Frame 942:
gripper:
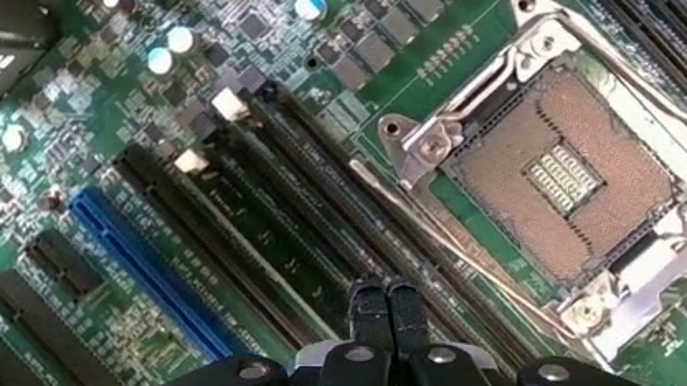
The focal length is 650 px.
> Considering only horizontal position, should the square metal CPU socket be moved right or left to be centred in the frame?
Left.
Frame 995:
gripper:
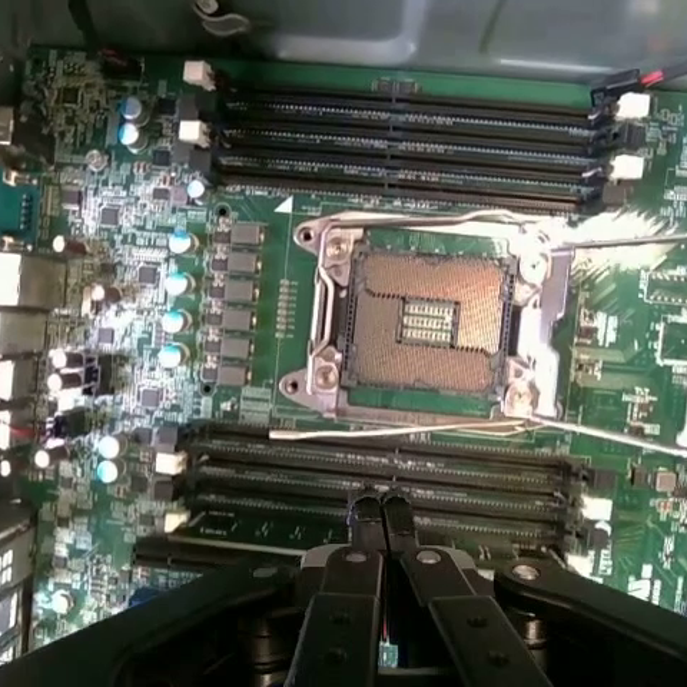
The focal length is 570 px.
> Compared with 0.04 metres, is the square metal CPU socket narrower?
No.
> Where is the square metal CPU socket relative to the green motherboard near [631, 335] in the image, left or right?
Left.
